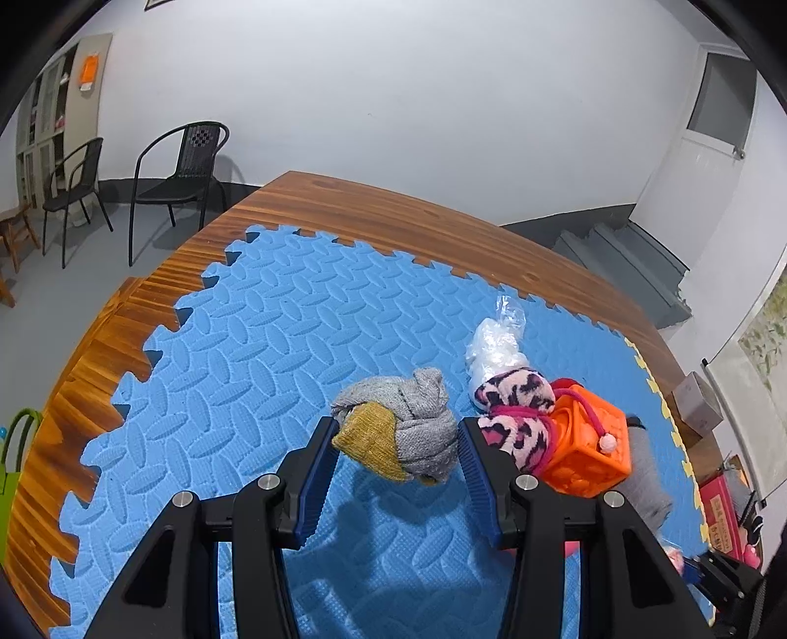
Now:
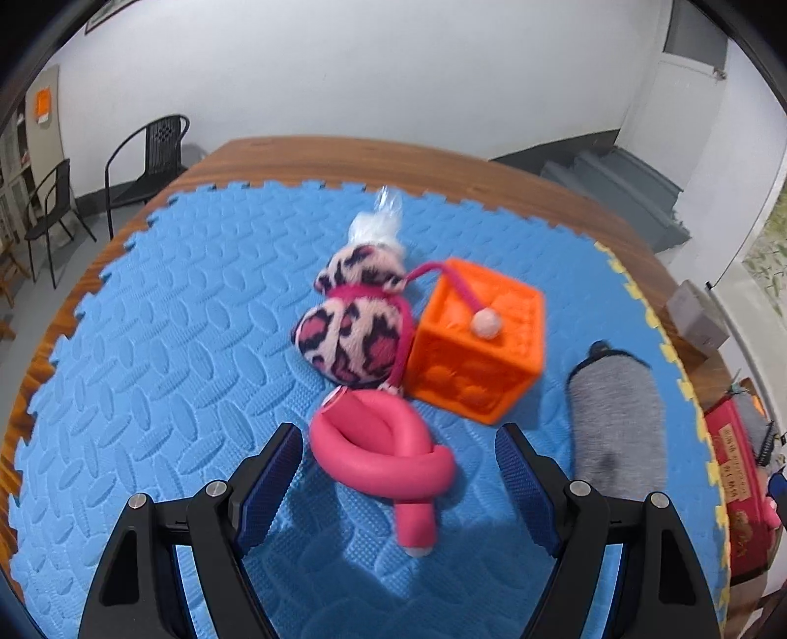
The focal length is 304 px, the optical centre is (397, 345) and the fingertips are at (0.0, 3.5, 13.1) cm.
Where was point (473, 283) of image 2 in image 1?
[594, 409]
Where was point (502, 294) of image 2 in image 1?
[605, 415]
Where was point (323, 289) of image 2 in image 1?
[482, 398]
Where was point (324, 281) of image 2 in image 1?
[493, 396]
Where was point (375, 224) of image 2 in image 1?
[504, 334]
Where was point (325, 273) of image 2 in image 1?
[495, 389]
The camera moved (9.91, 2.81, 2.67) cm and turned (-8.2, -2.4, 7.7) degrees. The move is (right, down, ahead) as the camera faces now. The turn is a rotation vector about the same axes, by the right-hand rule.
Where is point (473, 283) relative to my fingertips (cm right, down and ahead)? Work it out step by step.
Match in image 1: (594, 409)
Lens distortion: too large to triangulate
Estimated depth ≈ 13.6 cm
Right of the camera ≈ 3.5 cm
Down from the camera ≈ -2.9 cm
Offset = (right, down, depth) - fingertips = (3.5, -2.9, 13.6) - (0.0, 3.5, 13.1) = (3.5, -6.4, 0.5) cm
Between the fingers? no
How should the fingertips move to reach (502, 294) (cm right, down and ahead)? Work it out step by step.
Match in image 1: (605, 415)
Lens distortion: too large to triangulate
Estimated depth ≈ 13.6 cm
Right of the camera ≈ 5.0 cm
Down from the camera ≈ -2.4 cm
Offset = (right, down, depth) - fingertips = (5.0, -2.4, 13.6) - (0.0, 3.5, 13.1) = (5.0, -5.9, 0.5) cm
Between the fingers? no
